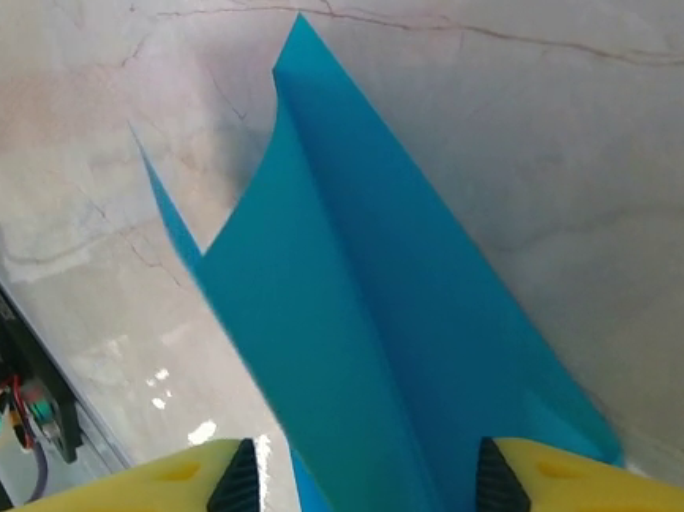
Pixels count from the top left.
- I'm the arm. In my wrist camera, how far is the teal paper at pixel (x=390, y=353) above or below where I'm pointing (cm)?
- up by 0.4 centimeters
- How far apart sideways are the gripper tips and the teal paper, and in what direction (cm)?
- right by 0.4 centimeters
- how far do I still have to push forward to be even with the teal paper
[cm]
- approx. 2.3 centimeters
